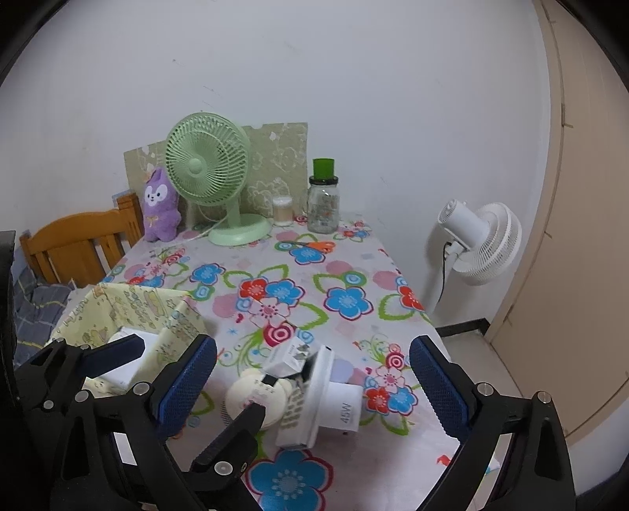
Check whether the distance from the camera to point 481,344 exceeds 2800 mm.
No.
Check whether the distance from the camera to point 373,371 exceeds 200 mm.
Yes.
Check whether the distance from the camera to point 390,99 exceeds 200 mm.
Yes.
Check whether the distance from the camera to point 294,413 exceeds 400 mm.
No.
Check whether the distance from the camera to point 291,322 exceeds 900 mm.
No.
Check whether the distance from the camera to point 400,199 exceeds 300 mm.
Yes.
